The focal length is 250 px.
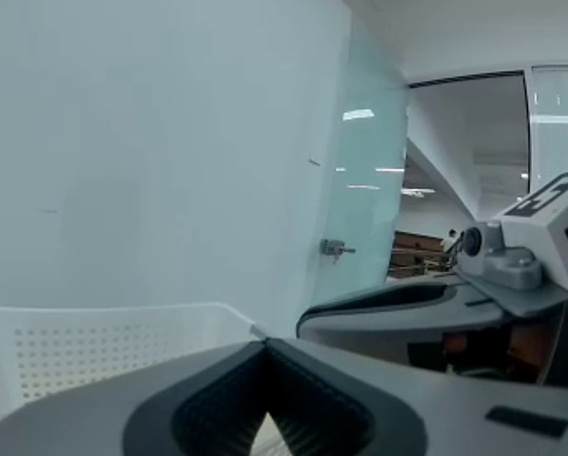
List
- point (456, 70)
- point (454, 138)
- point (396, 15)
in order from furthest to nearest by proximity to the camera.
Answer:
point (454, 138) > point (396, 15) > point (456, 70)

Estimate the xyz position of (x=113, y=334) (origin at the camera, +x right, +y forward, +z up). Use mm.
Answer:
(-231, 287, -149)

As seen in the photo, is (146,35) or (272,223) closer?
(146,35)

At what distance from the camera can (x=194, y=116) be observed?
0.781 metres

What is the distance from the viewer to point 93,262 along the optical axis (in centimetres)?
63.7

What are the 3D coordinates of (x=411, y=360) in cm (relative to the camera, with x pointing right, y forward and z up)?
(5.7, 9.9, -5.8)

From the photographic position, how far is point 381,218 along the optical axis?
164.5 cm

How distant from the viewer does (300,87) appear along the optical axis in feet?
3.561

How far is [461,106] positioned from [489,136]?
75.0cm

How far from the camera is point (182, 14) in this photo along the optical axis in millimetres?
661

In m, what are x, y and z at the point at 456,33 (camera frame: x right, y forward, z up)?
(1.361, 1.432, 1.465)

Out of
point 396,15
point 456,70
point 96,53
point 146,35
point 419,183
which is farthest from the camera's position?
point 419,183

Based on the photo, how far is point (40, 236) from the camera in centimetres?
52.1

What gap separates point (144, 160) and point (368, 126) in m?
1.239

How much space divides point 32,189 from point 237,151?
695 millimetres

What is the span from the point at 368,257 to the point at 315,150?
2.612ft

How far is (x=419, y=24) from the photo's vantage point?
1.606 metres

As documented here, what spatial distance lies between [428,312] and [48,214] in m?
0.838

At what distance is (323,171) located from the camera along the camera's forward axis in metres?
1.282

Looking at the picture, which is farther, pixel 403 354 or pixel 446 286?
pixel 446 286

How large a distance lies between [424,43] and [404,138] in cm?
83.9

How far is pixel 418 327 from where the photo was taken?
3.99 inches

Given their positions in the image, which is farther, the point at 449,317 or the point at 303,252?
the point at 303,252
